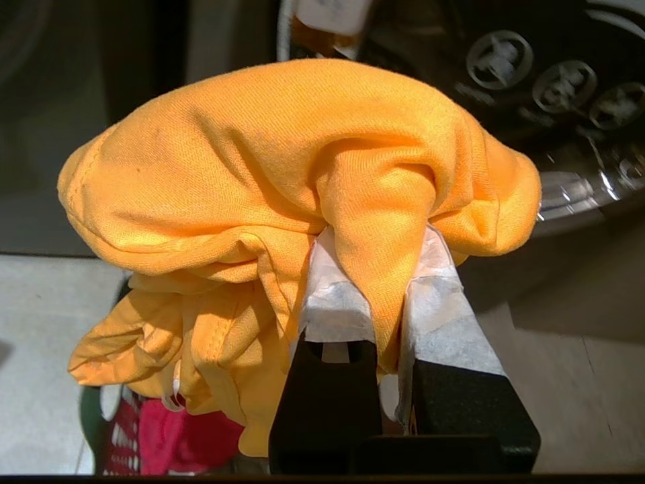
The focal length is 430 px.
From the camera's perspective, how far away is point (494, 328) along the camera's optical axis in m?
0.96

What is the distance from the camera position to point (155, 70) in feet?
1.48

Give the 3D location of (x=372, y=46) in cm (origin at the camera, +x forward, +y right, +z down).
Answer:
(36.8, 4.3, -16.7)

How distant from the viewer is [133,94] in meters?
0.47

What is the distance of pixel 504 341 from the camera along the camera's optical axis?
95.1 cm

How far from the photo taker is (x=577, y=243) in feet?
2.20

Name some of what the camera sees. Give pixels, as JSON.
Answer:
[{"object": "cloth", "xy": [285, 167]}]

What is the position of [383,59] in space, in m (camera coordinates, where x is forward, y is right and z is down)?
(0.383, 0.055, -0.162)

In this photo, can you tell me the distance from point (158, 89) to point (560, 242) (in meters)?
0.62

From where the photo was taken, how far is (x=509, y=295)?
2.864ft

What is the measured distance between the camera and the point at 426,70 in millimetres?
393

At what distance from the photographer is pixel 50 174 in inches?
22.26
